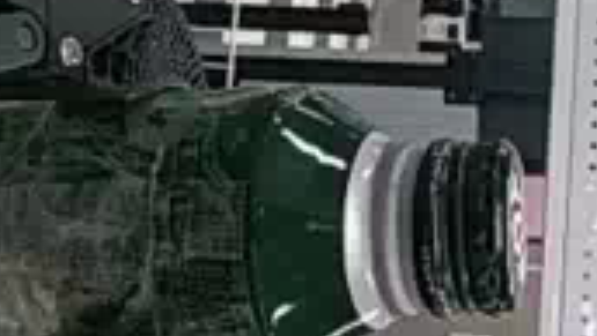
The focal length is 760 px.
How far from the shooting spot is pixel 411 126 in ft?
7.83

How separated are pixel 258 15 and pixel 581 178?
146.3cm

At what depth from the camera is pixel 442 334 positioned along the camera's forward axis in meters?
2.14

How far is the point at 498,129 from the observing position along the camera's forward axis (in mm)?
1516

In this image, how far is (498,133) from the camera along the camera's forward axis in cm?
151.9

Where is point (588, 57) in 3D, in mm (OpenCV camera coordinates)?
(214, -84, 536)

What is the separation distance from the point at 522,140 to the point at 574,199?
1.03 m

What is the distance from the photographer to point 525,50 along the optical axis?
1549mm

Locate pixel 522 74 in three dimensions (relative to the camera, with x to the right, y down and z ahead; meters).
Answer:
(0.441, -0.188, 1.453)

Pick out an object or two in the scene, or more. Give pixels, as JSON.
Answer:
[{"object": "black cap", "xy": [477, 230]}, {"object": "black-capped dark green bottle", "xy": [286, 226]}]

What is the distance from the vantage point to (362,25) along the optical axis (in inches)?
72.14

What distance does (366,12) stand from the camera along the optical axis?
6.027 feet

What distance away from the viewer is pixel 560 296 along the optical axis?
51.5 centimetres
